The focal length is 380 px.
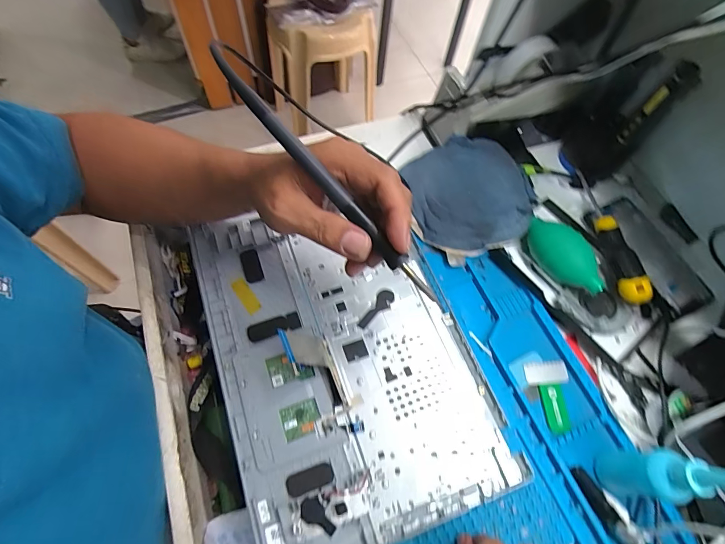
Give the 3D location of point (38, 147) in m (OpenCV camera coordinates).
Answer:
(-0.267, -0.102, 0.315)

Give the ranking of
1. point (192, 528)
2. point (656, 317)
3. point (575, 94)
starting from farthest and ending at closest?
point (575, 94), point (656, 317), point (192, 528)

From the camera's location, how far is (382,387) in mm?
364

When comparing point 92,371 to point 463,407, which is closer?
point 92,371

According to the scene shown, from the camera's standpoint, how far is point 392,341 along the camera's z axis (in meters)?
0.383

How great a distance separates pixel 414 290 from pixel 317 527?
0.766 feet

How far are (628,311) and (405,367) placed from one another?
9.82 inches

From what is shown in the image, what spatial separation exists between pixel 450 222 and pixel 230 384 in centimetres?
29.6

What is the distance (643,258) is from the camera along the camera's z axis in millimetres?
459

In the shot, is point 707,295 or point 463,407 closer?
point 463,407

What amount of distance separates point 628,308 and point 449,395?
0.221m

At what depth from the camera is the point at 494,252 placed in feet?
1.388

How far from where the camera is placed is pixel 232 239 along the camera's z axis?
0.437 meters

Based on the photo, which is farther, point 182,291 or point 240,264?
point 182,291

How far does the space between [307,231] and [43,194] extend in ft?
0.769

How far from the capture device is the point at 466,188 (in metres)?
0.464

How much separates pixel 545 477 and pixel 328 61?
4.068 feet

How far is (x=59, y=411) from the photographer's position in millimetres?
252

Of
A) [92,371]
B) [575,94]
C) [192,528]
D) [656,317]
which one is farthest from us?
[575,94]

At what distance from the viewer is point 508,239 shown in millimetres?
421

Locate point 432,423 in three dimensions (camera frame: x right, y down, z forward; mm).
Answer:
(64, 139, 351)

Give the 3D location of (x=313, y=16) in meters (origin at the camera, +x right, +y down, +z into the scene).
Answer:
(-0.150, -0.783, 1.168)

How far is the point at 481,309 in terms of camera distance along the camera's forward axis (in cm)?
41.6
